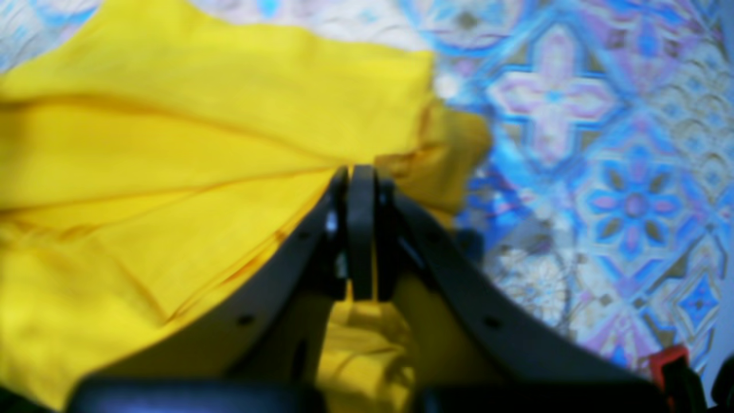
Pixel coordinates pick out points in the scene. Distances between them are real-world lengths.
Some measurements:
distance from point (507, 90) to point (662, 76) is roughly 108 mm
Relative to the camera, point (662, 76) sits at a depth of 208 mm.
The distance from the camera to point (729, 306) is 219 mm.
